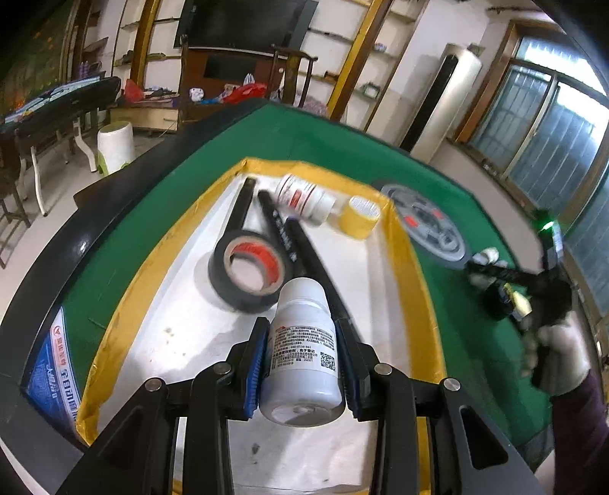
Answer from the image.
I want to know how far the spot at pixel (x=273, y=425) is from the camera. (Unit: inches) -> Depth: 4.4 in.
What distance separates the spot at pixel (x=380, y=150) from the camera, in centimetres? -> 57.2 cm, roughly.
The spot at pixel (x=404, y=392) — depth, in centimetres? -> 6.2 cm, roughly.
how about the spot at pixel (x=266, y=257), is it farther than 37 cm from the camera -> no
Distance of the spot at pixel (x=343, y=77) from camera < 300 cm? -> yes
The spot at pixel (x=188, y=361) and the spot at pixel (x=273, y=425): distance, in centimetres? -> It's about 6.3 cm.
